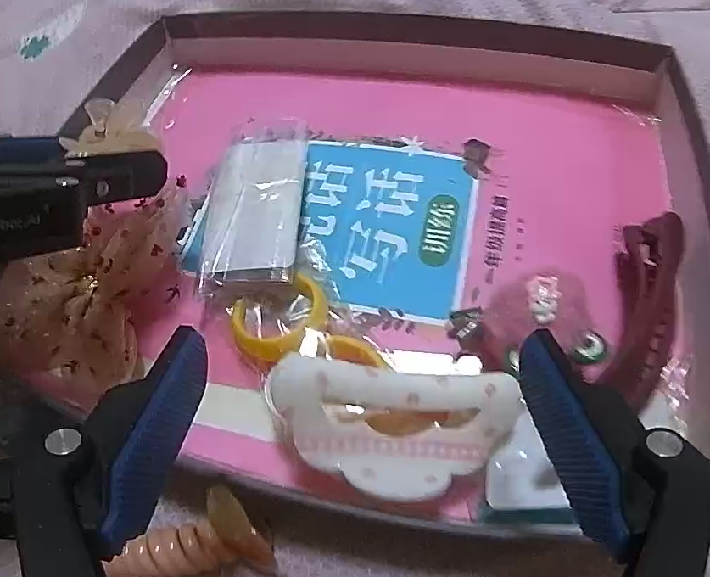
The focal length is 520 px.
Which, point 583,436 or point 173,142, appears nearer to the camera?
point 583,436

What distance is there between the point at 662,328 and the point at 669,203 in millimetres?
81

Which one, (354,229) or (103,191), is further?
(354,229)

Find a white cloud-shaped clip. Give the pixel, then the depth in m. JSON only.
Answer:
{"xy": [394, 428], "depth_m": 0.147}

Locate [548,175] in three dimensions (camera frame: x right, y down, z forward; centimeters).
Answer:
(8.9, -5.0, 22.2)

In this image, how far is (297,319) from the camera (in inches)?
7.61

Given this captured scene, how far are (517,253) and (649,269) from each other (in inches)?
2.22

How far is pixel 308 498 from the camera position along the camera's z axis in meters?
0.135

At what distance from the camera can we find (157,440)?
0.289ft

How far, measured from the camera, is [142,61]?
0.272 meters

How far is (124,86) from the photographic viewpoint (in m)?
0.264

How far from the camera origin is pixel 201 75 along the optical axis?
0.968 feet

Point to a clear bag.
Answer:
(254,207)

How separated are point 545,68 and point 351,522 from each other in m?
0.230

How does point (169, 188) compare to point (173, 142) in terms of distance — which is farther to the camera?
point (173, 142)

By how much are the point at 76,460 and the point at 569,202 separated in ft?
0.683

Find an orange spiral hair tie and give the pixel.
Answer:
(182, 555)

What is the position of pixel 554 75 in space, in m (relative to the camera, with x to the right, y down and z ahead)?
(0.105, -0.109, 0.242)

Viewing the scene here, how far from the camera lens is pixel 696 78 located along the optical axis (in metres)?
0.230

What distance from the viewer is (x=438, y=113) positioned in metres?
0.251
